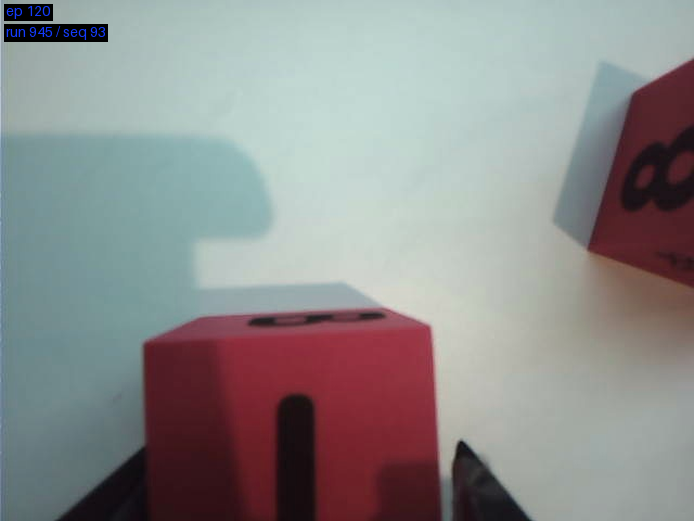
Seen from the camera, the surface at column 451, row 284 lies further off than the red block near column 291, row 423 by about 5.7 centimeters.
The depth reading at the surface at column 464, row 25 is 14.4 centimeters.
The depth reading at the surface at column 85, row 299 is 13.0 centimeters.
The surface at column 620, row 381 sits 14.4 centimeters from the camera.
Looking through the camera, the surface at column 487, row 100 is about 14.4 centimeters away.
